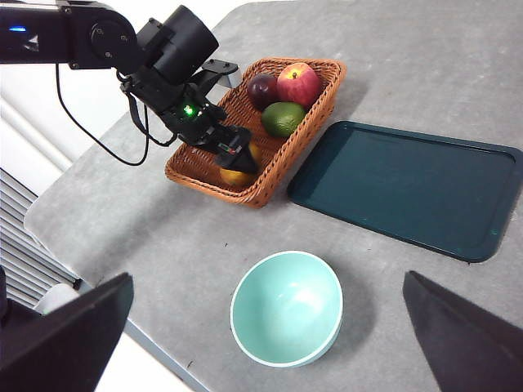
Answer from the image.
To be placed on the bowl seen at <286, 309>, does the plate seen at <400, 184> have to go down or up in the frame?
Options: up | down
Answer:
down
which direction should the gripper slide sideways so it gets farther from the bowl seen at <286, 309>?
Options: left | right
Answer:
left
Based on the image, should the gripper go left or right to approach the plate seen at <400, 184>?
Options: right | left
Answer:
right
